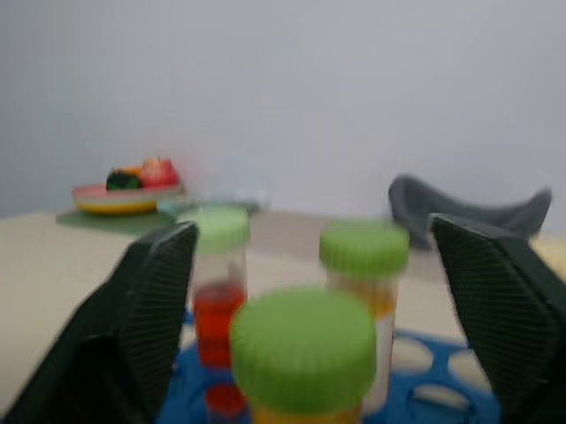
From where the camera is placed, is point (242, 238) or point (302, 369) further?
point (242, 238)

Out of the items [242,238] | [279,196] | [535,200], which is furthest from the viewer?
[279,196]

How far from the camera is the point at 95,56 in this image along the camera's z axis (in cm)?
76.8

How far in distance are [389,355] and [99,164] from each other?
0.84 metres

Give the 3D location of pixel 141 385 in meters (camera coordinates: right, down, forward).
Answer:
(-0.025, 0.032, 0.063)

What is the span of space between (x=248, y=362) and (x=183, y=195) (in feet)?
2.25

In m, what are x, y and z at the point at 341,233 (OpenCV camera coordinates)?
(0.024, 0.008, 0.131)

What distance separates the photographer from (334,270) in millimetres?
129

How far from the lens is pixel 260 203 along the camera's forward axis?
0.66 metres

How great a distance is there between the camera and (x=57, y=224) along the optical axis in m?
0.60

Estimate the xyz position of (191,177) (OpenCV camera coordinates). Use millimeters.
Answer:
(-180, -69, 727)

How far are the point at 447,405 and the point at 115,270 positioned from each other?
0.15 meters

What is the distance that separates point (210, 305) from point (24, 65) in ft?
3.29

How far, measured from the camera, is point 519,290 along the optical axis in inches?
2.47

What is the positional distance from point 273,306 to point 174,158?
0.70 metres

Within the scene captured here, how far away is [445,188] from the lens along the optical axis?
1.628 ft

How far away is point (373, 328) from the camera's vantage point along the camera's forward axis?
0.08 m

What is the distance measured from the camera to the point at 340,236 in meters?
0.13

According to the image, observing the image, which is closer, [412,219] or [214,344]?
[214,344]

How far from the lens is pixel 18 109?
2.953ft

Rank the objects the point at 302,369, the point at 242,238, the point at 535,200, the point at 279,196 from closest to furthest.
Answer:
the point at 302,369
the point at 242,238
the point at 535,200
the point at 279,196

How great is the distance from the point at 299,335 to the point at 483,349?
40 mm

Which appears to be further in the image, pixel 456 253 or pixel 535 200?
pixel 535 200
